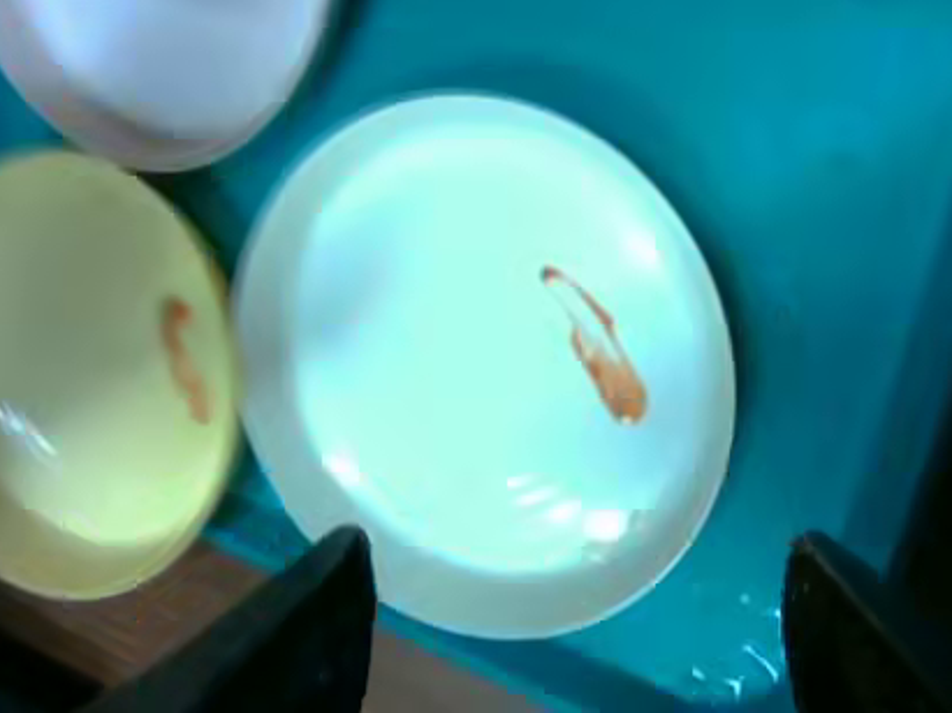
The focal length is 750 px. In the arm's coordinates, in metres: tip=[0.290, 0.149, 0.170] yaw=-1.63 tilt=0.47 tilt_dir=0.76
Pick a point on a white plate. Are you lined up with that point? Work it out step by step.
White plate: at (489, 364)
Spot straight below the gripper: (752, 342)
Offset right in the image: about -0.098 m
Offset up in the image: about -0.016 m
Image right, in the arm's axes = (cos(yaw), sin(yaw)) = (cos(-1.63), sin(-1.63)) = (-0.059, -0.998)
Image up, in the arm's axes = (-sin(yaw), cos(yaw)) = (0.998, -0.059)
Move = offset right * image right + offset up * image up = -0.098 * (-0.059, -0.998) + (-0.016) * (0.998, -0.059) = (-0.010, 0.099) m
Goal = tip + move = (0.290, 0.149) + (-0.010, 0.099) = (0.280, 0.248) m
Distance to move = sqrt((-0.010)^2 + 0.099^2) = 0.100 m
Lined up (within 0.02 m)? 0.100 >= 0.02, so no
